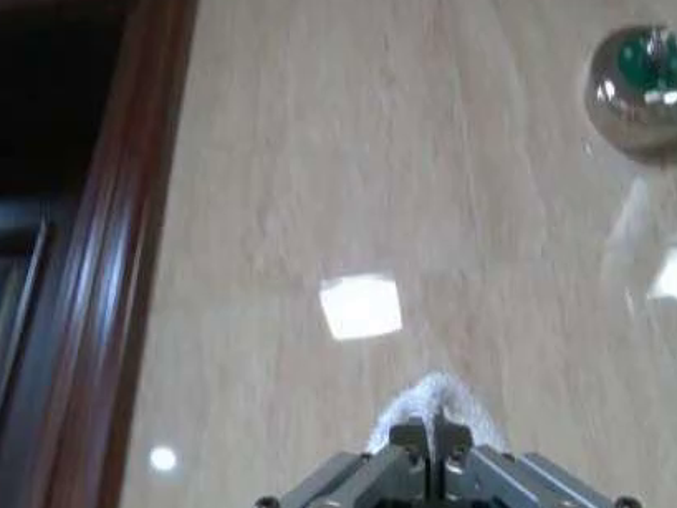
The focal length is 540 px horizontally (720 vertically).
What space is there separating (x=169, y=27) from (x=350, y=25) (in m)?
0.172

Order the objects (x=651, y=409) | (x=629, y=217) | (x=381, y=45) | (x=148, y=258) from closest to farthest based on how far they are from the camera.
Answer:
(x=651, y=409), (x=629, y=217), (x=148, y=258), (x=381, y=45)

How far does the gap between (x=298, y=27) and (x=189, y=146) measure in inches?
5.51

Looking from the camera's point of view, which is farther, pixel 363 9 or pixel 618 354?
pixel 363 9

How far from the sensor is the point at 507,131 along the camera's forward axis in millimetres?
436

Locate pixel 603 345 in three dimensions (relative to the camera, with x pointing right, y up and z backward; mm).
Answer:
(179, -46, -343)

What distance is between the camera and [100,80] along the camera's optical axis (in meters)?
0.614

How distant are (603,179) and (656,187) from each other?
4.0cm

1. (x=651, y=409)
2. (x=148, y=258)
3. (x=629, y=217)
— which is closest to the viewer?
(x=651, y=409)

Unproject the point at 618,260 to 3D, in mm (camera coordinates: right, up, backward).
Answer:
(203, -3, -368)

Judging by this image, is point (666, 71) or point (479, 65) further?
point (479, 65)

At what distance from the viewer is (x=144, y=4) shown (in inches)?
22.06

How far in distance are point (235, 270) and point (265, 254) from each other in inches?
0.94

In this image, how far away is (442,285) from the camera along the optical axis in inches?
15.05

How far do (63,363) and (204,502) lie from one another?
0.129m

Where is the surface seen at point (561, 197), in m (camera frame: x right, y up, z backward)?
(0.173, 0.033, -0.398)

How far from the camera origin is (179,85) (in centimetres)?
51.6

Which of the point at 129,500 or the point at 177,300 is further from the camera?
the point at 177,300

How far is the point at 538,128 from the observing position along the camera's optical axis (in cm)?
43.2

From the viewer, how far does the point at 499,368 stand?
348 millimetres

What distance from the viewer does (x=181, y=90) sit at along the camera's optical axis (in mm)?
517

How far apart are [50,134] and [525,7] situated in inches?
20.94

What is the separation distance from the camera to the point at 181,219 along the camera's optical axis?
1.476ft
